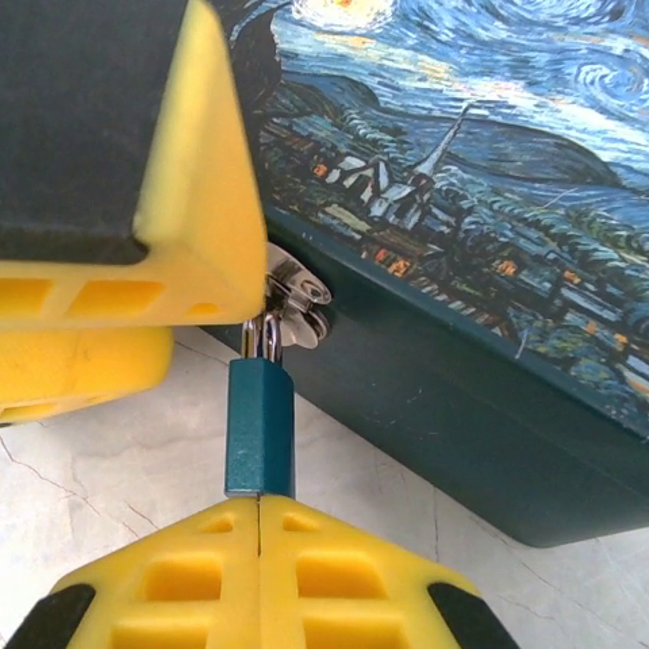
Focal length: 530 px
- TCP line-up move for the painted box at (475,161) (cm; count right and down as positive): (4, -6)
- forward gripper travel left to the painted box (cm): 3
